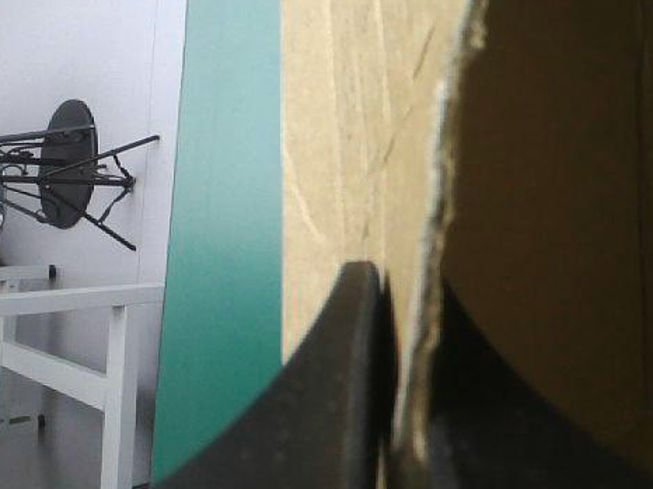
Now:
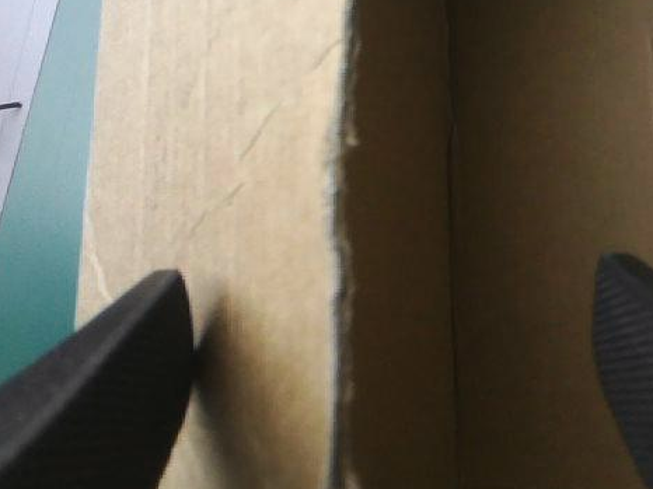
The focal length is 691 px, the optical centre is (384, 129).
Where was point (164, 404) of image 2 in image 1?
on the gripper
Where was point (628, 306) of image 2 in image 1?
on the gripper
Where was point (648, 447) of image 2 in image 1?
on the gripper
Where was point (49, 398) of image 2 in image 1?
on the gripper
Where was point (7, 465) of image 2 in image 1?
on the gripper
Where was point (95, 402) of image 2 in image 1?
on the gripper
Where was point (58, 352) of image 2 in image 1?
on the gripper
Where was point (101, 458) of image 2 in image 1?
on the gripper
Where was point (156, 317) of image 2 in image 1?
on the gripper
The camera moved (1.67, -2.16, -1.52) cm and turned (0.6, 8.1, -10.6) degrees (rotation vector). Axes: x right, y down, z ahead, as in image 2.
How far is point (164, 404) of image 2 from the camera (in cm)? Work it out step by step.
In image 1: it moves with the camera, so can't triangulate
Depth by eye ≈ 10.5 cm
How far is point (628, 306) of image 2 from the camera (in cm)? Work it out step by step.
In image 1: it moves with the camera, so can't triangulate
Depth by eye ≈ 10.4 cm
